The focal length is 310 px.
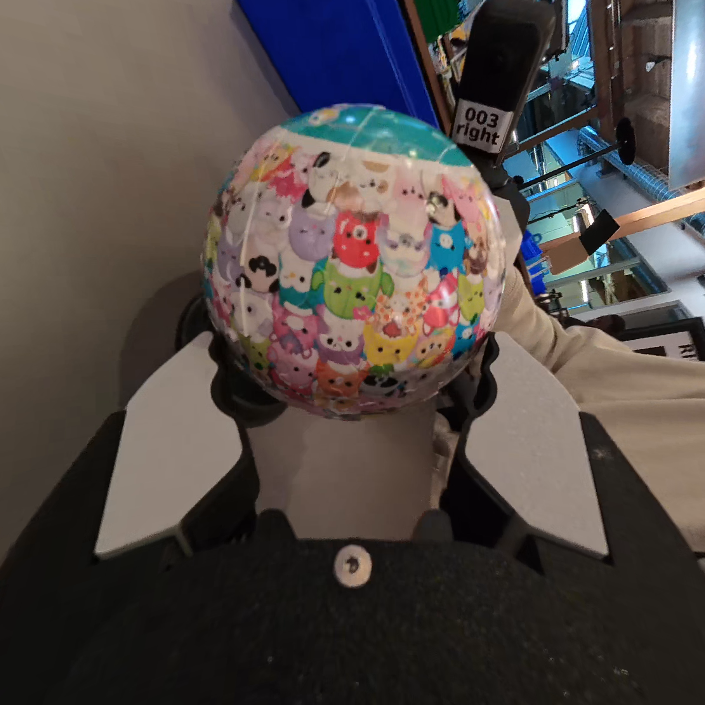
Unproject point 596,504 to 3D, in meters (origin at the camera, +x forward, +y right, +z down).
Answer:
(0.061, 0.048, 0.030)

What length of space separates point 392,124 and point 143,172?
148mm

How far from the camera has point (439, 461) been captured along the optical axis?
0.419m

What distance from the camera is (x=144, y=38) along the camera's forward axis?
0.187 m

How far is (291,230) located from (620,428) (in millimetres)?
472

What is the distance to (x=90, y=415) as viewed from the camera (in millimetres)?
128

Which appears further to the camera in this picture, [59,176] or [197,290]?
[197,290]

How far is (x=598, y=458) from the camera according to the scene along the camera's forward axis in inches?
2.74

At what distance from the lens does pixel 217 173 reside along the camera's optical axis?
0.700ft

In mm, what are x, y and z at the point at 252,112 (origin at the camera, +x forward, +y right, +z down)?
(260, -83, -201)

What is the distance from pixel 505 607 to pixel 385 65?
14.76 inches

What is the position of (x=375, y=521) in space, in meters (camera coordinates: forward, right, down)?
(0.278, 0.021, 0.148)

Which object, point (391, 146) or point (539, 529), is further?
point (391, 146)

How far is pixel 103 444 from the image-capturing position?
7.5 cm

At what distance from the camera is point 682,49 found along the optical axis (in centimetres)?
261.5

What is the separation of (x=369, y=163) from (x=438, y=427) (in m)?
0.447

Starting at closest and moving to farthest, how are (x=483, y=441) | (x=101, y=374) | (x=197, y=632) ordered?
(x=197, y=632) → (x=483, y=441) → (x=101, y=374)

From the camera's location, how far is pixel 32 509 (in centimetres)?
11.0

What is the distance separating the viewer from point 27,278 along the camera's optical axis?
12.1cm

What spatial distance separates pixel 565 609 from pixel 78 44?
0.274 meters

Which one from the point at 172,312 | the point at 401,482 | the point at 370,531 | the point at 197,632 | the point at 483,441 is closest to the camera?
the point at 197,632

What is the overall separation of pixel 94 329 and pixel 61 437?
0.147 feet

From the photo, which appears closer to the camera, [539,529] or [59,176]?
[539,529]
